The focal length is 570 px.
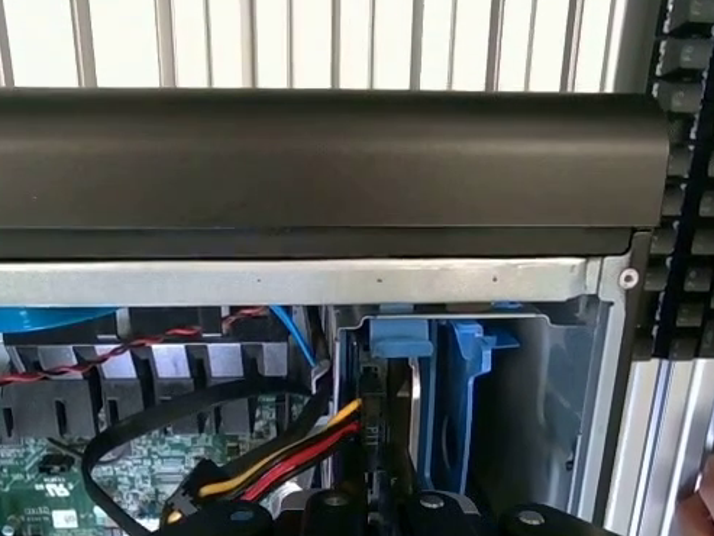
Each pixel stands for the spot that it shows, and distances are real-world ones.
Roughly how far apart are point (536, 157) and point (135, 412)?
0.175 m

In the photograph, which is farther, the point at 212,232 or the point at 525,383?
the point at 525,383

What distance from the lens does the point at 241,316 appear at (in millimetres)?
202

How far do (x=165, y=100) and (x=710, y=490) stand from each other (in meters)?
0.389

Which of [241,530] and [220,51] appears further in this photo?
[220,51]

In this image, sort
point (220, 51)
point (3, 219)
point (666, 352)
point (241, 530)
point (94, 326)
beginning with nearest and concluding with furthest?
point (241, 530) → point (3, 219) → point (94, 326) → point (220, 51) → point (666, 352)

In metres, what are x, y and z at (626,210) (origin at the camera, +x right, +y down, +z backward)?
(0.063, -0.013, -0.138)

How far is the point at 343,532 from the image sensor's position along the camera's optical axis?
0.091 m

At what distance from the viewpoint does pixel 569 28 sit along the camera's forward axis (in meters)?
0.300

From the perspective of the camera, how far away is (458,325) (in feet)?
0.574

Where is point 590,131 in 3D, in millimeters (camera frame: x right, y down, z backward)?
(54, -31, -136)

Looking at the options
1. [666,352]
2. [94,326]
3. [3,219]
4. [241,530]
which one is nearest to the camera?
[241,530]

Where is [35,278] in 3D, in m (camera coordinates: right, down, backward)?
(-0.074, 0.002, -0.127)

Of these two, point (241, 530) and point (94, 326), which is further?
point (94, 326)

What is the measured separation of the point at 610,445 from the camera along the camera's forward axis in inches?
6.11

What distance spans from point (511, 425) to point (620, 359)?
74 millimetres

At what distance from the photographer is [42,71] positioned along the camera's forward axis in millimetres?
278

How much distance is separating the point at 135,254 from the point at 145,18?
7.83 inches

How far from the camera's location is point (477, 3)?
0.967ft

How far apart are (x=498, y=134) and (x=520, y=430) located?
120 mm

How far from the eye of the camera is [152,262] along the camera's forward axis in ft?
0.427

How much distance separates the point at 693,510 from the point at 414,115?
0.362 meters

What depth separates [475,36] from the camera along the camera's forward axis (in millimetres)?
297
